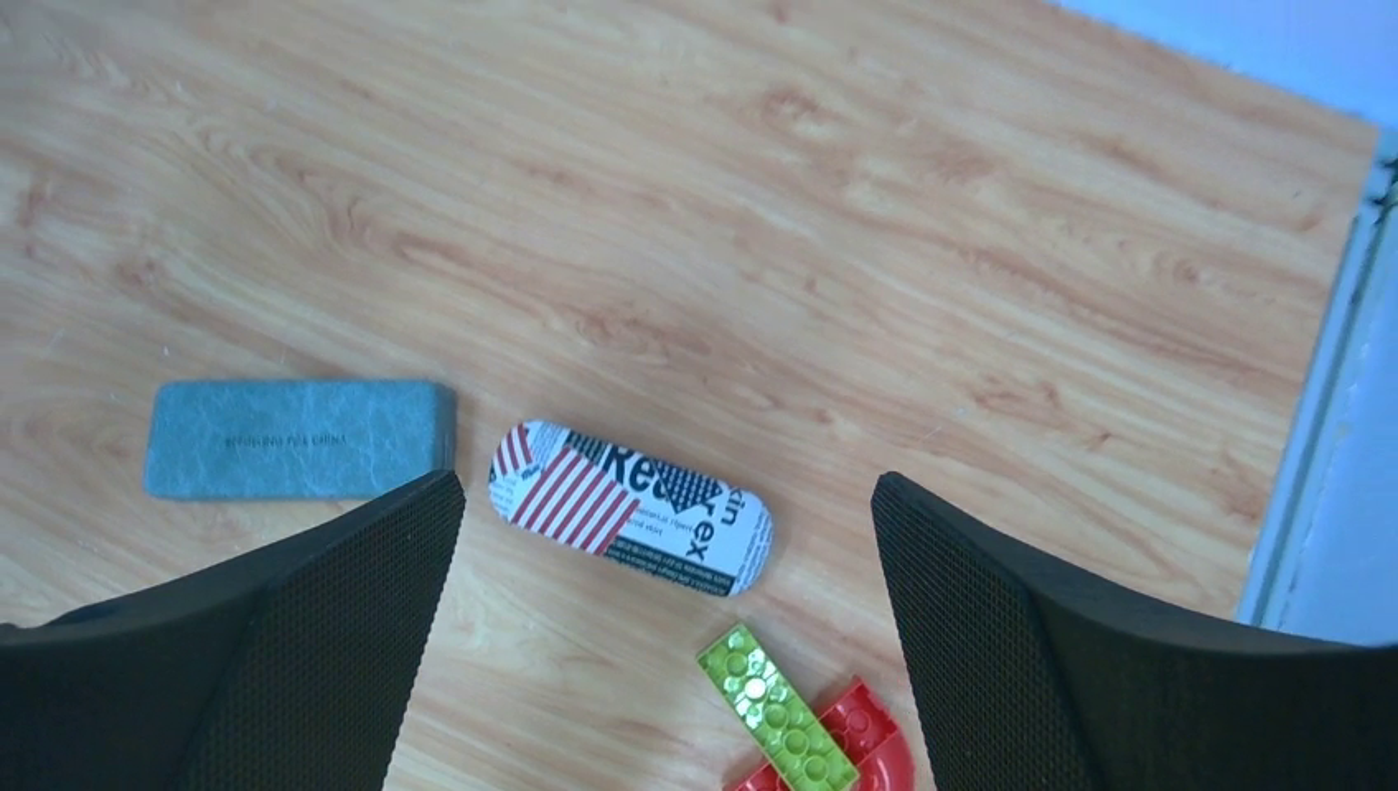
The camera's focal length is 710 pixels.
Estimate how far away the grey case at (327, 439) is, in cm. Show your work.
True size ≈ 16.4 cm
Edge pixels: (150, 439), (454, 439)
Apparent size = 454 - 150 = 304 px
Depth = focal length · true size / apparent size = 710 · 16.4 / 304 = 38.3 cm
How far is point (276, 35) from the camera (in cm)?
47.8
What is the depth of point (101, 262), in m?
0.445
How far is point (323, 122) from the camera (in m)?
0.466
